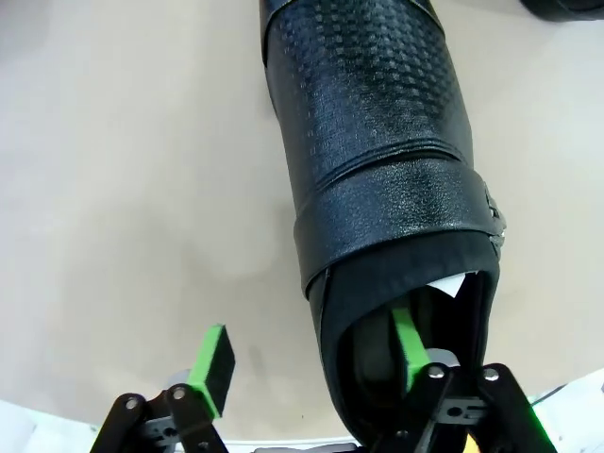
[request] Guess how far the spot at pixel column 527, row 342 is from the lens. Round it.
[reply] I'd say 21 centimeters.
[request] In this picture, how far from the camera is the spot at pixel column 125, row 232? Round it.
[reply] Close to 18 centimeters.
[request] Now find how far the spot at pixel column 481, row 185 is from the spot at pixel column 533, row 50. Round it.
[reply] About 14 centimeters.
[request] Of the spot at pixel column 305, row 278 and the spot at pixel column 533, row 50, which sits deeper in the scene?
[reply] The spot at pixel column 533, row 50.
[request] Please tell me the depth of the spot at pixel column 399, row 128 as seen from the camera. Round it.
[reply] The depth is 10 centimeters.
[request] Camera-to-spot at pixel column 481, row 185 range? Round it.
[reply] Approximately 10 centimeters.
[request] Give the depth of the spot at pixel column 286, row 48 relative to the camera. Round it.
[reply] Its depth is about 11 centimeters.
